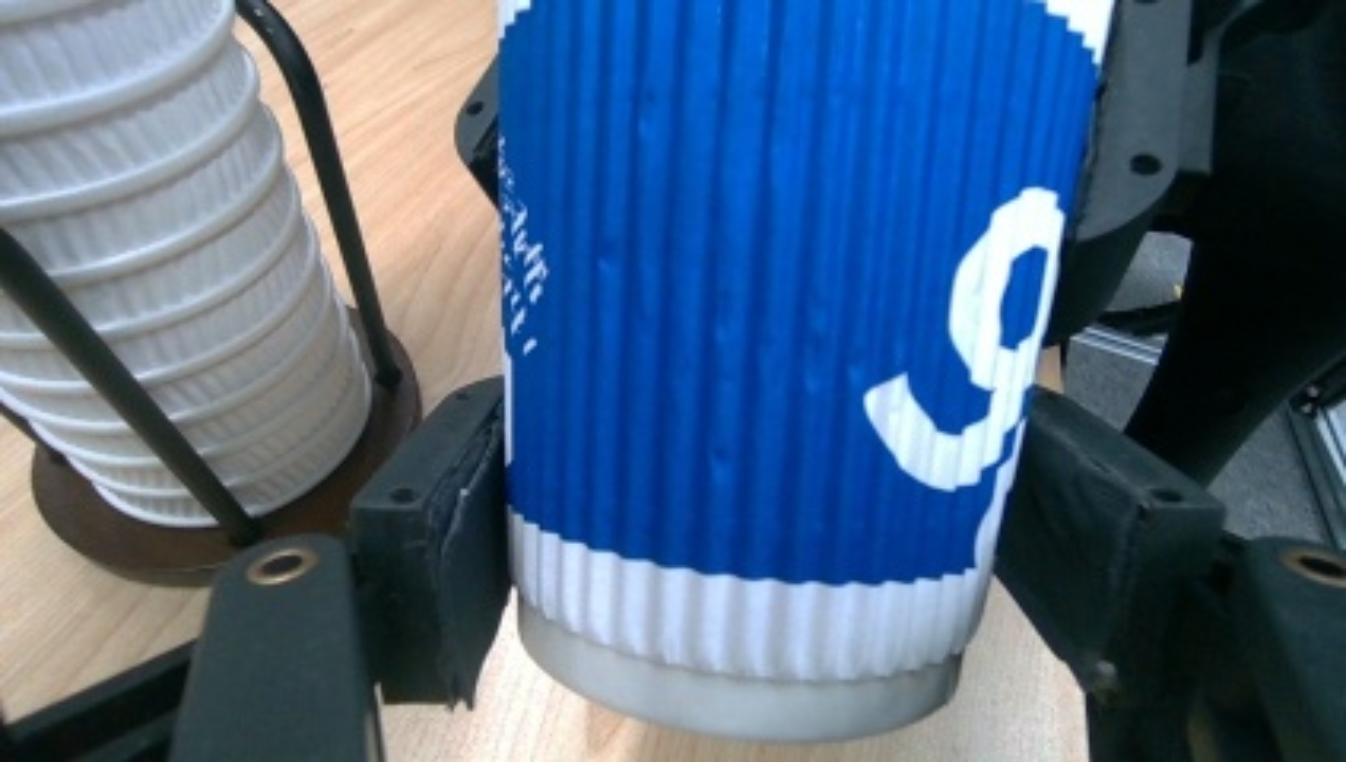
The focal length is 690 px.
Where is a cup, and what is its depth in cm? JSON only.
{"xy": [792, 166], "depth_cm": 5.4}
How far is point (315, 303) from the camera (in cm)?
17.6
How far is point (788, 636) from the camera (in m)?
0.06
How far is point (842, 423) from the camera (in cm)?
6.0
